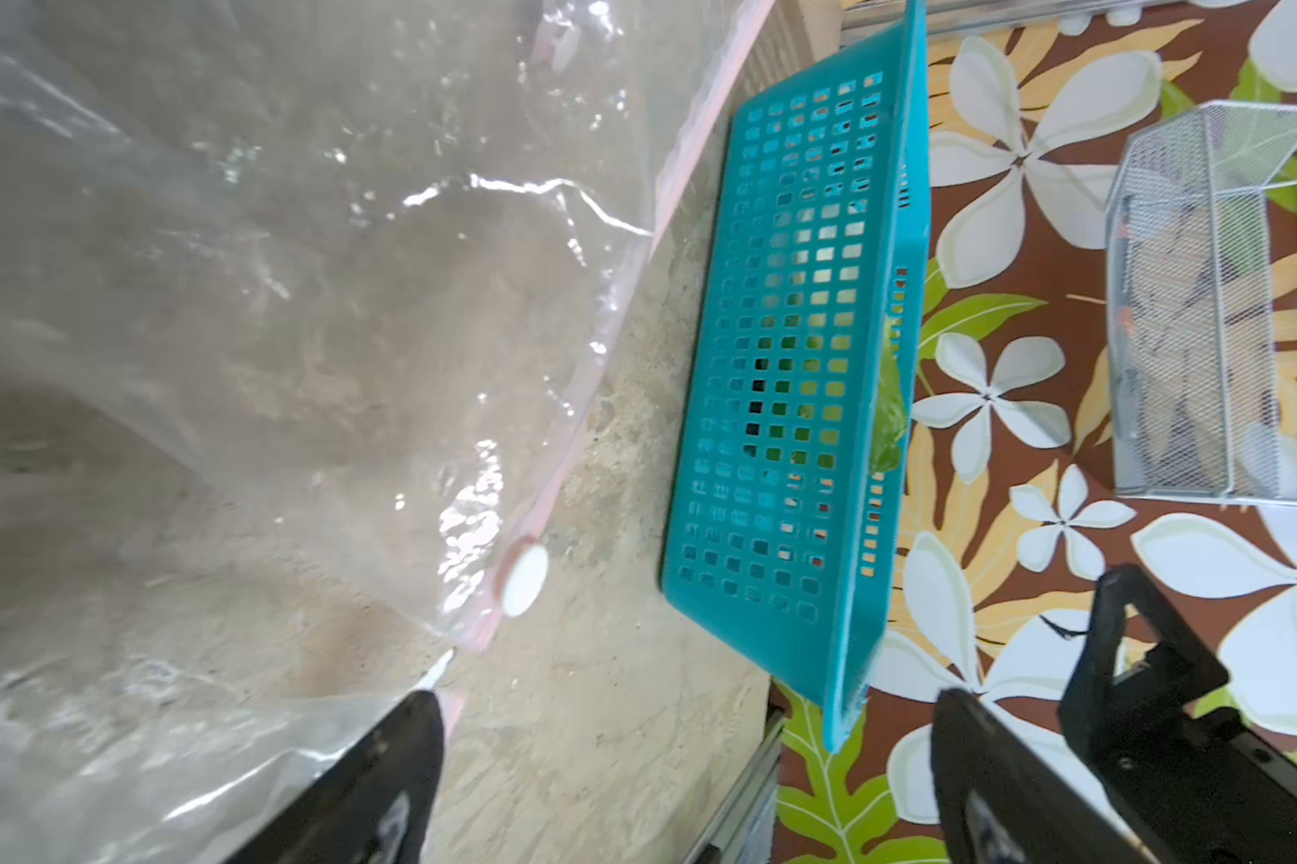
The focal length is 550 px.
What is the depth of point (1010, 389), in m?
0.55
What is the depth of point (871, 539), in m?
0.46
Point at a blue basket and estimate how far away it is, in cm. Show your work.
Pixel: (777, 566)
Edge pixels: (764, 667), (856, 44)
Span in pixels = √((856 - 764)² + (667 - 44)²) = 630 px
Actual span ≈ 29.3 cm
Depth = focal length · actual span / span in pixels = 550 · 29.3 / 630 = 25.6 cm
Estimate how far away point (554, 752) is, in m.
0.23
